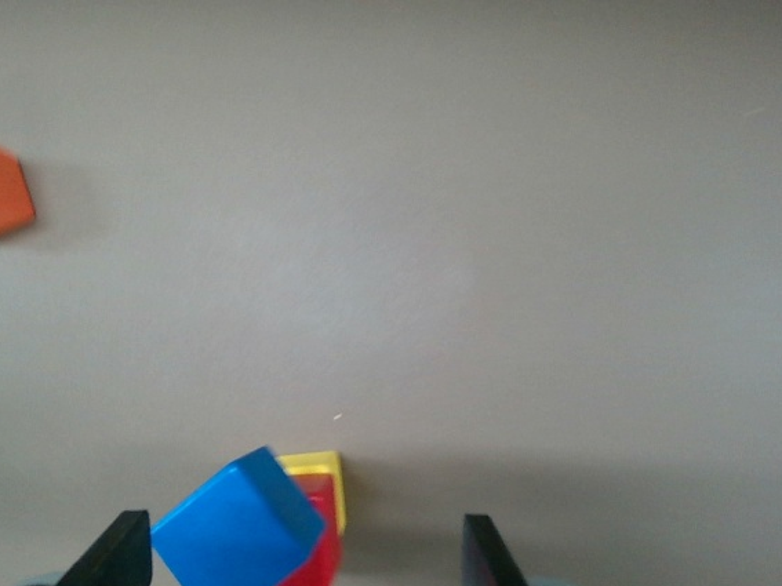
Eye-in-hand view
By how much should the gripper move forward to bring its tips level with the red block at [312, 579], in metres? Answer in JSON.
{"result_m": 0.072}
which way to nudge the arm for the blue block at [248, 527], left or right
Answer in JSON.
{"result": "left"}
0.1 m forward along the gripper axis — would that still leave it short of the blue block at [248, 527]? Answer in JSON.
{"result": false}
